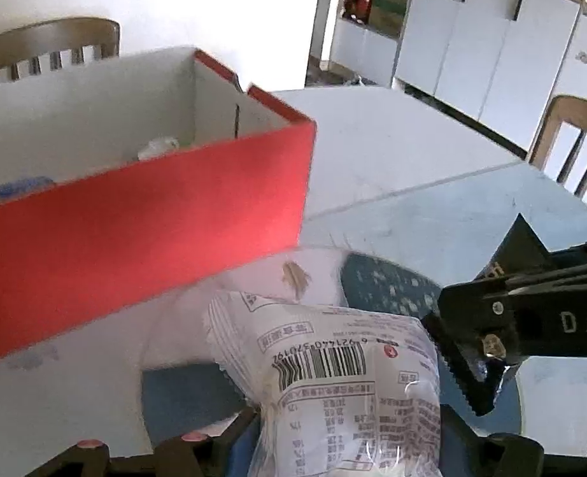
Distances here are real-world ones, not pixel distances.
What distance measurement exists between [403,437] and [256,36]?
134.6cm

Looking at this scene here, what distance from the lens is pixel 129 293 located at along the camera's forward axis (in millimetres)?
307

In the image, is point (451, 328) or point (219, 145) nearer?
point (451, 328)

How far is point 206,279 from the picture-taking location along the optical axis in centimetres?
33.9

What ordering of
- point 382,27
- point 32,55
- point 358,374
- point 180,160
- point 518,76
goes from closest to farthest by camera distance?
point 358,374, point 180,160, point 32,55, point 518,76, point 382,27

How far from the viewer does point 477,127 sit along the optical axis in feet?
7.902

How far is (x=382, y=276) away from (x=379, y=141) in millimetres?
248

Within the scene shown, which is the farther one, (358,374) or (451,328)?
(451,328)

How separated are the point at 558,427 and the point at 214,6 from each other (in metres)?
1.243

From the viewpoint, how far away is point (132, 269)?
0.972ft

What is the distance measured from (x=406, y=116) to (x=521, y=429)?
0.488m

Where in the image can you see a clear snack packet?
[347, 386]

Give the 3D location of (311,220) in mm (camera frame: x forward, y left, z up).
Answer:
(411, -15, 15)

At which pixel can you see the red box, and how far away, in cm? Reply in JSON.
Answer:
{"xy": [99, 239], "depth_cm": 26.7}

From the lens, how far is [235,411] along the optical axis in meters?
0.255

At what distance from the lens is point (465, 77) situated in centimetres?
230.7

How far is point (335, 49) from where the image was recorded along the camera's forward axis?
10.154 feet

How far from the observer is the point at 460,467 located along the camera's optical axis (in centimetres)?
9.4

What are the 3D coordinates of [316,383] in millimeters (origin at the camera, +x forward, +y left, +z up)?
(121, -6, -38)
